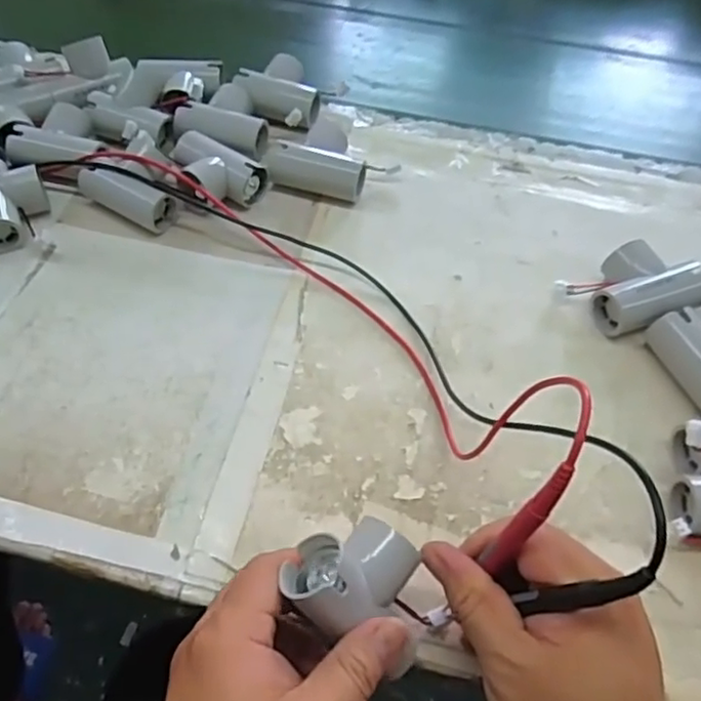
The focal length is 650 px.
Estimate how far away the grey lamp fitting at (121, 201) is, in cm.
50.1
